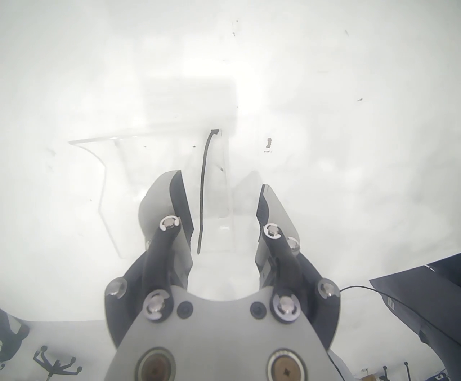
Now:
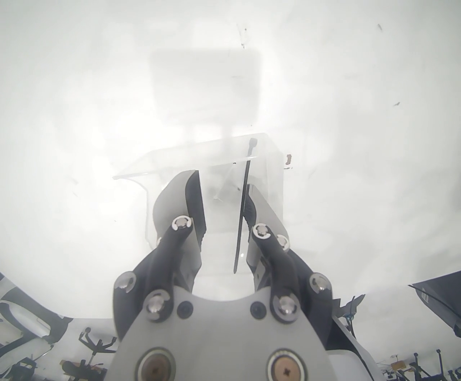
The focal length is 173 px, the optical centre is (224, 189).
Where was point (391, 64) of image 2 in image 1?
[355, 65]
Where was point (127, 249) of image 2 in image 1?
[100, 234]
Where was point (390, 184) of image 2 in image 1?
[355, 173]
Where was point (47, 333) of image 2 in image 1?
[0, 349]
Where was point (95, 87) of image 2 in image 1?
[90, 56]
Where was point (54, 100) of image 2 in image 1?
[45, 65]
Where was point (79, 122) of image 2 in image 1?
[66, 89]
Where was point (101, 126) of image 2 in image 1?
[89, 94]
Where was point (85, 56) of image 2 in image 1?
[84, 26]
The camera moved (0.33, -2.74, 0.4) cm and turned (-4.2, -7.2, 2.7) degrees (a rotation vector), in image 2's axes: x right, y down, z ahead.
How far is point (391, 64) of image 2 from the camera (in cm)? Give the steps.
Match in image 1: (355, 65)
Lens distortion: too large to triangulate
Depth ≈ 9.3 cm
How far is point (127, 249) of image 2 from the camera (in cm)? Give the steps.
Match in image 1: (100, 234)
Lens distortion: small
With the camera's turn undone = (100, 234) rotated by (4.2, 7.2, -2.7) degrees = (134, 223)
Parallax in y = 223 - 249 = -26 px
Pixels from centre = 223 - 189 = 34 px
Depth = (focal length × move down - pixels from centre × move ahead) / parallax = (173 × (-2.74) - 34 × 0.4) / (-26) = (-474.02 - 13.6) / (-26) = -487.62 / (-26) = 18.8 cm
